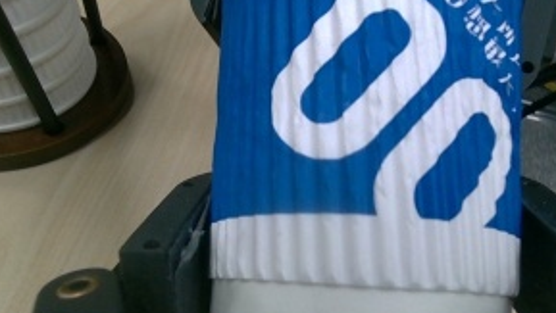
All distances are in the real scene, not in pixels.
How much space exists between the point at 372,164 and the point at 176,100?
7.61 inches

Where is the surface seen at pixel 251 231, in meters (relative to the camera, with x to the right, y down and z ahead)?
(-0.004, 0.012, 0.066)

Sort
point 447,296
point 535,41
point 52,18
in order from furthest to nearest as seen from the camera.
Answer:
point 52,18 → point 535,41 → point 447,296

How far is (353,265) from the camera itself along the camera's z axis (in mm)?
59

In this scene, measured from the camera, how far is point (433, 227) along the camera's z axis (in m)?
0.06

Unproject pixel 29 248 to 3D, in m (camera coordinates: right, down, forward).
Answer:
(-0.100, 0.038, 0.176)

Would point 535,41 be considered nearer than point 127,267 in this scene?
No

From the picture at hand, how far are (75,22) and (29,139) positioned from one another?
0.06 m

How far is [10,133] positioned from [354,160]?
0.19m

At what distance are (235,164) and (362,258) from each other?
0.03 meters

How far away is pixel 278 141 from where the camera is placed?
0.06 metres

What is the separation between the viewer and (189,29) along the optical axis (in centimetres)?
27.8

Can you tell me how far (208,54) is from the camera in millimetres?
265

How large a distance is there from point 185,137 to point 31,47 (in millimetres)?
76

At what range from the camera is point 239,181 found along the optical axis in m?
0.07

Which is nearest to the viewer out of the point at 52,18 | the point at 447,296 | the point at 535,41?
the point at 447,296

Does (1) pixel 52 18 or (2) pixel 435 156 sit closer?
(2) pixel 435 156

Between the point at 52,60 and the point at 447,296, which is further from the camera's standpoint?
the point at 52,60

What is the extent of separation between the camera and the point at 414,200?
0.06m

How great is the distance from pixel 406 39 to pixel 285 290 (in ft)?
0.13

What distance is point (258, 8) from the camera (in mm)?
65

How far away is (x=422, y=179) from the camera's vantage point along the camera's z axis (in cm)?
5.9

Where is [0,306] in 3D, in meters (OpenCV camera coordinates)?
(-0.102, 0.056, 0.162)
